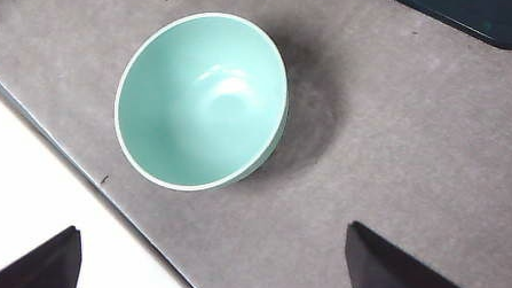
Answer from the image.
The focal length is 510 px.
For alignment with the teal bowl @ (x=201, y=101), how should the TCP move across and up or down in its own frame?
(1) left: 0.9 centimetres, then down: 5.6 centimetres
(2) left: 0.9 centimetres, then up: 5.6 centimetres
(1)
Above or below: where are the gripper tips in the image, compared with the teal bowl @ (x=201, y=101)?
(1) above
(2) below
(2)
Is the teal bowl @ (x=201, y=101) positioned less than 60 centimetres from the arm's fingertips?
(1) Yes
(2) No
(1)
